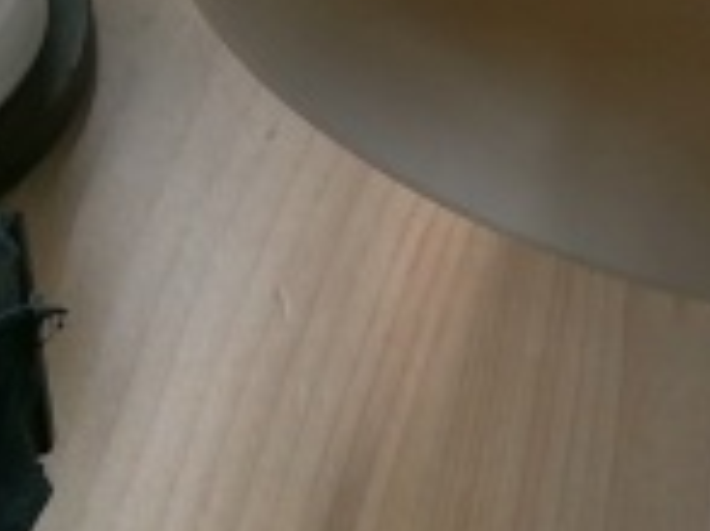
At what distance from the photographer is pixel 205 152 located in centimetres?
22.7

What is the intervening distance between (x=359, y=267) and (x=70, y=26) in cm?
8.0

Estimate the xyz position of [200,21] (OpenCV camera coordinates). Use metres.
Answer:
(-0.035, -0.056, 0.243)

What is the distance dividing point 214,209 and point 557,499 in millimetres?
90

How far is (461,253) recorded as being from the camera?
0.721 ft

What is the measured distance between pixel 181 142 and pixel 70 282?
0.039 metres

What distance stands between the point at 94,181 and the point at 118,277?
0.076ft

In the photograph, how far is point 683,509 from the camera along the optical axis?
7.77 inches

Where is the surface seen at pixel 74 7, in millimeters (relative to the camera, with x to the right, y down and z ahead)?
(-59, -55, 228)

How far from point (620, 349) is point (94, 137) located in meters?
0.119

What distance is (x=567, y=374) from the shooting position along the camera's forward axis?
20.9cm

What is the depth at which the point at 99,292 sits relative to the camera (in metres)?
0.210

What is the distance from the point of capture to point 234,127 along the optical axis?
0.230 metres

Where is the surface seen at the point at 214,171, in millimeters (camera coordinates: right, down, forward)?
(-29, -20, 225)

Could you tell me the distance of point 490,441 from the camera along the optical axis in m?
0.201

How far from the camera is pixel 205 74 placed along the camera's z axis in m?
0.236

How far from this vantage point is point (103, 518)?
0.190 metres
